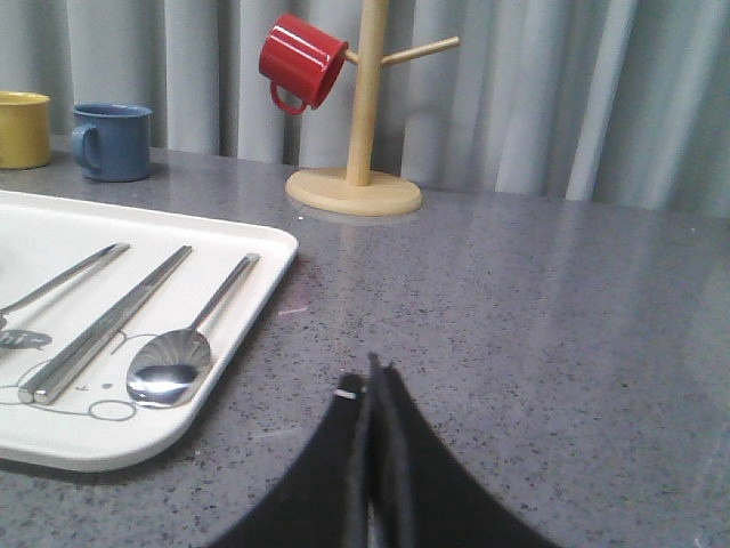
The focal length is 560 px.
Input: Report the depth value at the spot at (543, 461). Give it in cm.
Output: Around 24.8 centimetres.
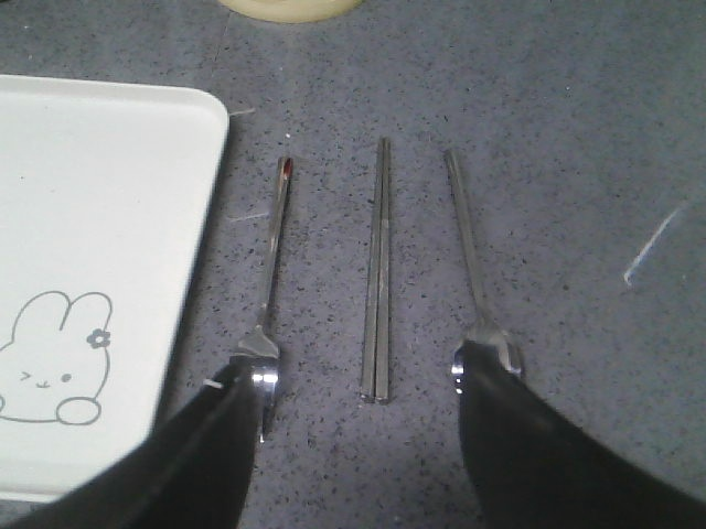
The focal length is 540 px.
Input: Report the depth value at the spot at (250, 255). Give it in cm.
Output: Around 31.6 centimetres.
